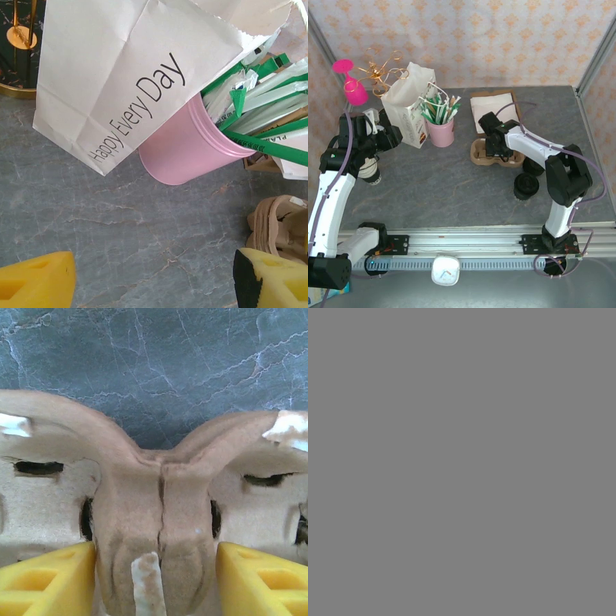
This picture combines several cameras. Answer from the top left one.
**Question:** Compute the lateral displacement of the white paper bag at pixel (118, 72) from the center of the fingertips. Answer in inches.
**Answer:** Looks like 1.0 inches left.

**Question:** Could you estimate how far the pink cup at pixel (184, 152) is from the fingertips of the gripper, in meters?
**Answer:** Around 0.231 meters to the pink cup at pixel (184, 152).

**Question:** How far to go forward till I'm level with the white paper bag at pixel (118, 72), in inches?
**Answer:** Roughly 5.2 inches ahead of the tips.

